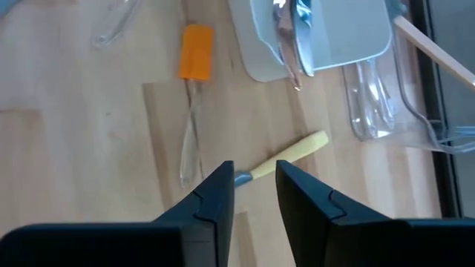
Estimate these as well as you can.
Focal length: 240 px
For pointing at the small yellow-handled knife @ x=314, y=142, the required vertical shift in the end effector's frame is down.
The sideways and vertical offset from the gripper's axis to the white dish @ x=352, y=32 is 4.8 inches right and 2.6 inches up.
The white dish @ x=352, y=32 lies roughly 9.7 inches from the fingertips.
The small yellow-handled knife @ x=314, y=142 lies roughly 8.0 inches from the fingertips.
